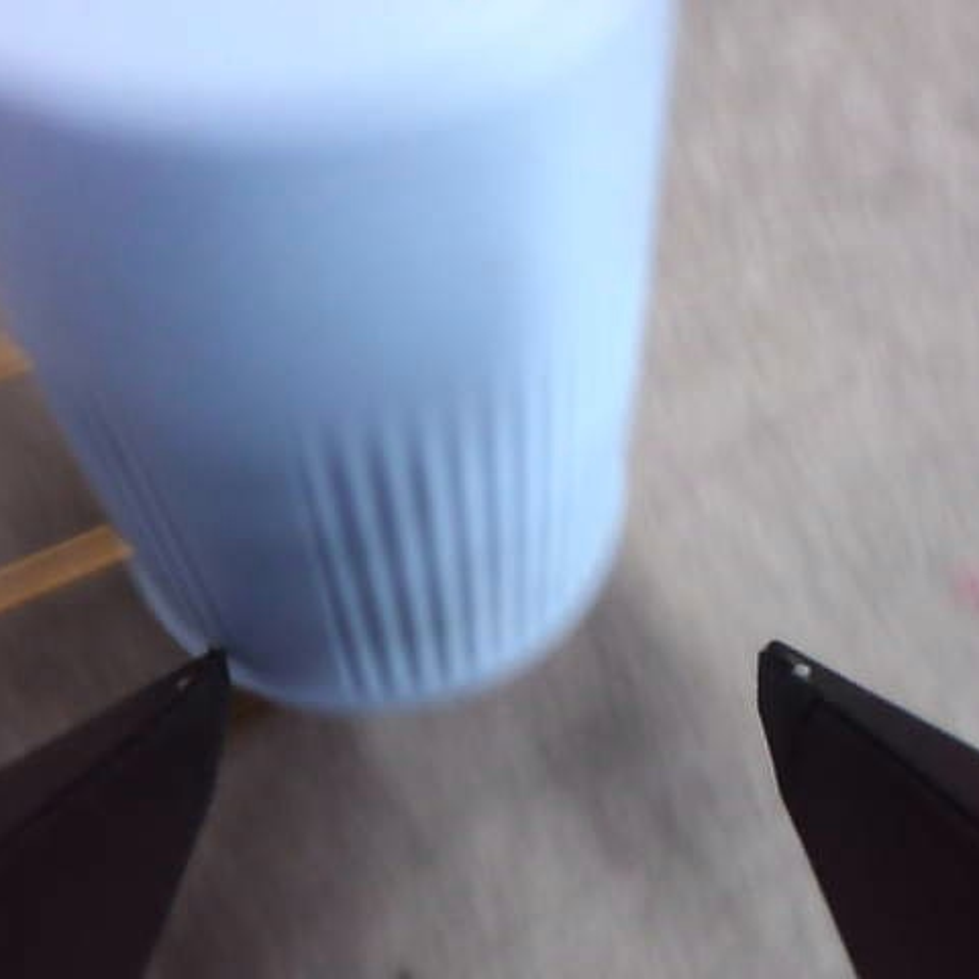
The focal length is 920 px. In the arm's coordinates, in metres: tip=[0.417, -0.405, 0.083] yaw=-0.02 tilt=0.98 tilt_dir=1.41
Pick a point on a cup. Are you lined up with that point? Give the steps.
Cup: pixel (341, 347)
Spot straight below the gripper: (429, 807)
Gap right in the picture: about -0.027 m
Gap up in the picture: about 0.011 m
Picture right, in the arm's axes = (cos(yaw), sin(yaw)) = (cos(-0.02), sin(-0.02)) = (1.000, -0.020)
Picture up, in the arm's axes = (-sin(yaw), cos(yaw)) = (0.020, 1.000)
Move = gap right * picture right + gap up * picture up = -0.027 * (1.000, -0.020) + 0.011 * (0.020, 1.000) = (-0.027, 0.012) m
Goal = tip + move = (0.417, -0.405) + (-0.027, 0.012) = (0.390, -0.393) m
Distance to move = sqrt((-0.027)^2 + 0.012^2) = 0.030 m
Lined up (within 0.02 m)? 0.030 >= 0.02, so no
